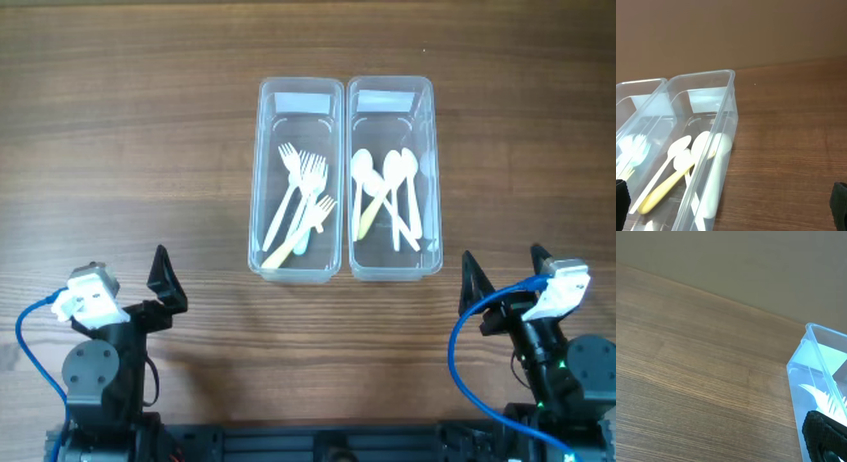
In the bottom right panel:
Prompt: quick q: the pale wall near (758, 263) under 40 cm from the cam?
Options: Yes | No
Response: No

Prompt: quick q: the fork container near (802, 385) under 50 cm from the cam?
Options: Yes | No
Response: Yes

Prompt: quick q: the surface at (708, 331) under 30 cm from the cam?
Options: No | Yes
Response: No

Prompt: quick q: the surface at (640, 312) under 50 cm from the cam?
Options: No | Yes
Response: Yes

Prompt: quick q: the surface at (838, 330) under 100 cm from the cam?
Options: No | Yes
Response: Yes

